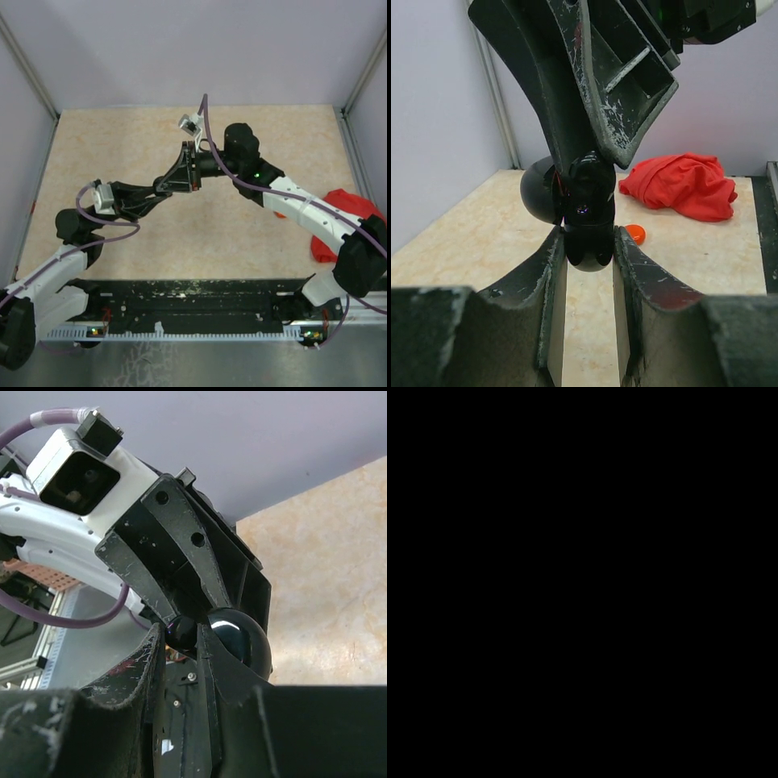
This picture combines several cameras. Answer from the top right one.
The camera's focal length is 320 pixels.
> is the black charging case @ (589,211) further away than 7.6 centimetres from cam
yes
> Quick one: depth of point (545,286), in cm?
about 8.3 centimetres
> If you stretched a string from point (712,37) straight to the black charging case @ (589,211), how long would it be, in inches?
about 8.1 inches
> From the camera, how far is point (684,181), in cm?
about 61.3 centimetres
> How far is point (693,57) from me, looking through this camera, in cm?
about 69.7 centimetres
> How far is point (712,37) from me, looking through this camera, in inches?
about 9.6 inches
